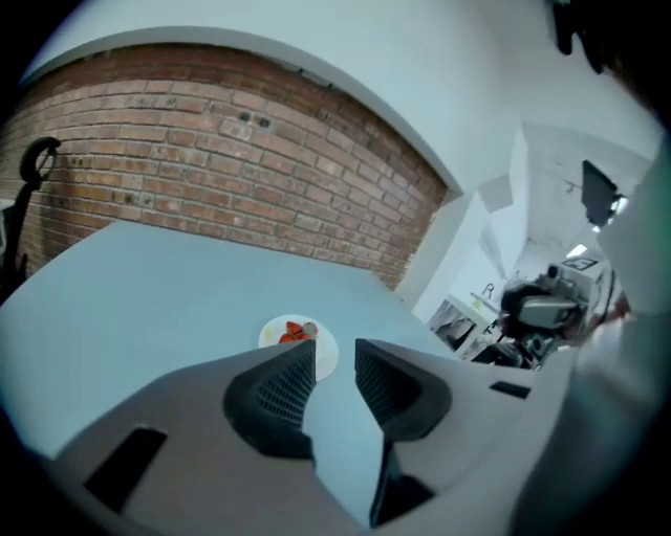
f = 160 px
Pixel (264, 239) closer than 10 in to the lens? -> No
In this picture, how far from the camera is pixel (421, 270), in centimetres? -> ~96.4 cm
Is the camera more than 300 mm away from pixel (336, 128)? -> Yes
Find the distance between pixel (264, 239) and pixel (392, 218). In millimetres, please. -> ~633 mm
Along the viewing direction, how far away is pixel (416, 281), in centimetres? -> ~98.7 cm
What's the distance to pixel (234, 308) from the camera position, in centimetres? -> ~29.7 cm
